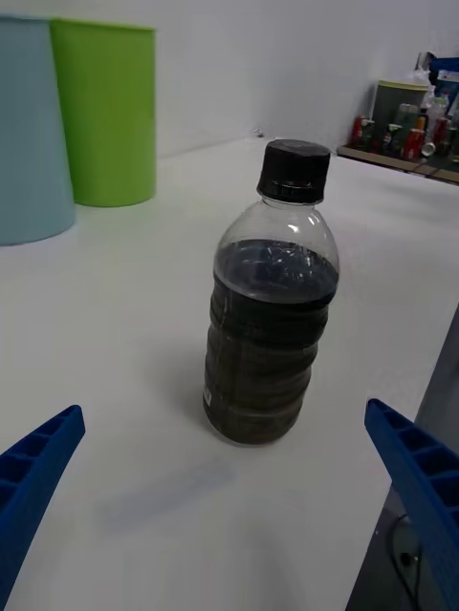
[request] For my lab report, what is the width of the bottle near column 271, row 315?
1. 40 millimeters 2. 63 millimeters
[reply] 2
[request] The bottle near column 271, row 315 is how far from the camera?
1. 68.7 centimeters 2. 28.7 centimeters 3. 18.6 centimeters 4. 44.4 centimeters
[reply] 3
